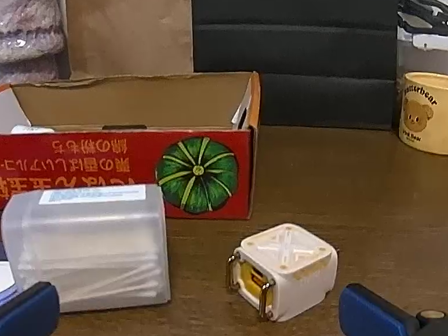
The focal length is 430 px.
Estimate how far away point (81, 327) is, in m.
0.22
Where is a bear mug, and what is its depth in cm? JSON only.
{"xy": [440, 114], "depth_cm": 41.5}
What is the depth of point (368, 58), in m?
0.49
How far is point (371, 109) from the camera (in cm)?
50.8
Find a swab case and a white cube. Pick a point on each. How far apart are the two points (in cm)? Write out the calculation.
Swab case: at (90, 248), depth: about 21.2 cm
White cube: at (284, 271), depth: about 20.7 cm
Difference across the image: about 9.8 cm
Depth difference = 21.2 - 20.7 = 0.5 cm
Distance = sqrt(difference across the image^2 + depth difference^2) = sqrt(9.8^2 + 0.5^2) = 9.8 cm
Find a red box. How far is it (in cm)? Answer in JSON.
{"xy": [84, 167], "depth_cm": 31.5}
